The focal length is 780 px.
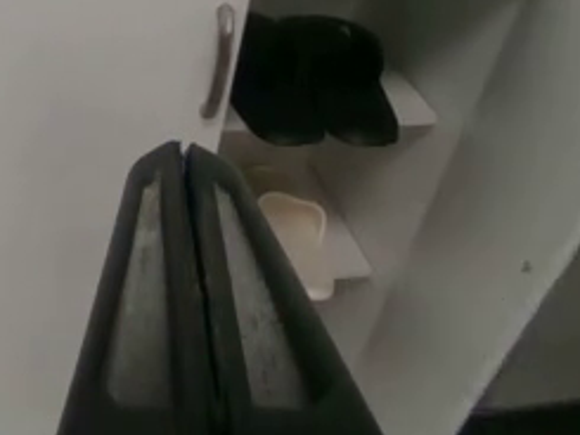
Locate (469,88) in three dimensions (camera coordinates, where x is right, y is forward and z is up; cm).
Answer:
(13.6, 66.0, 10.3)

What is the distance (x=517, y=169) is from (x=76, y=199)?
0.33m

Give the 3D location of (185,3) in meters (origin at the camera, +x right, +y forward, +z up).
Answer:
(-0.064, 0.461, 0.129)

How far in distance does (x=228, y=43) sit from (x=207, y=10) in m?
0.03

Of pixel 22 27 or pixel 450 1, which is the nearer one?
pixel 22 27

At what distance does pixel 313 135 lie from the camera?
2.045 ft

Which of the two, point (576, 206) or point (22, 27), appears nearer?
point (22, 27)

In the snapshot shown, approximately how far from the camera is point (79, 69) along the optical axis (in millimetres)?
460

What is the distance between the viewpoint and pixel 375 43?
70.6 centimetres

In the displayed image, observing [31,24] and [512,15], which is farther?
[512,15]

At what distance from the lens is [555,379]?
97.2cm

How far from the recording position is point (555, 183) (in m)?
0.60

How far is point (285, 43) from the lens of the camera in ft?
2.25

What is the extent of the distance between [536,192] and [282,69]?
21.6 cm

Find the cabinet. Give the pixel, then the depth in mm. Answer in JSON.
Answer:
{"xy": [53, 53], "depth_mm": 445}

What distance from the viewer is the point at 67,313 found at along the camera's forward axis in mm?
604

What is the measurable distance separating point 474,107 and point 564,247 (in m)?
0.13

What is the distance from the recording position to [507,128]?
629 millimetres
